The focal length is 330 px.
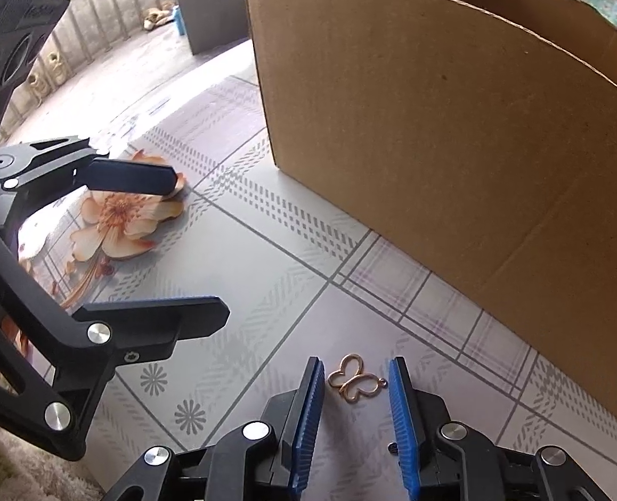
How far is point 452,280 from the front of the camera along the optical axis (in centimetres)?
13.7

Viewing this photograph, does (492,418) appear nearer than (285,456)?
No

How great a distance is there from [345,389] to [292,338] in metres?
0.033

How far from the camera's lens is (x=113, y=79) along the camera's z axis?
135.7 cm

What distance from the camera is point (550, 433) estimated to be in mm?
104

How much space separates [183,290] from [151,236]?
0.150ft

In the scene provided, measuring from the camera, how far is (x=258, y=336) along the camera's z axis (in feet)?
0.473

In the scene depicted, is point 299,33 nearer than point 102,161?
Yes

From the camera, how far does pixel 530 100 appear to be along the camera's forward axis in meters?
0.056

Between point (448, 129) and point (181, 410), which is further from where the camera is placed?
point (181, 410)

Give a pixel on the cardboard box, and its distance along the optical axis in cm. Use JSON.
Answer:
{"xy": [509, 165], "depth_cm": 7.4}

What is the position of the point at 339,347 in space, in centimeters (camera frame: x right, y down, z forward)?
(1.3, 4.2, 13.8)

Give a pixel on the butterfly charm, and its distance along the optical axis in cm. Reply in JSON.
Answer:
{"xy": [356, 384], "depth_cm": 13.0}

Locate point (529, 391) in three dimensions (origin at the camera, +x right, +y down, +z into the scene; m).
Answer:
(0.102, 0.064, 0.116)

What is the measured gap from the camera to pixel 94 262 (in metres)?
0.174

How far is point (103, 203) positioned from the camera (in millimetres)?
194

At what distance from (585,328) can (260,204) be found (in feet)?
0.549

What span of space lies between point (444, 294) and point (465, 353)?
3.0 centimetres

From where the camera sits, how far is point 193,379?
0.447ft
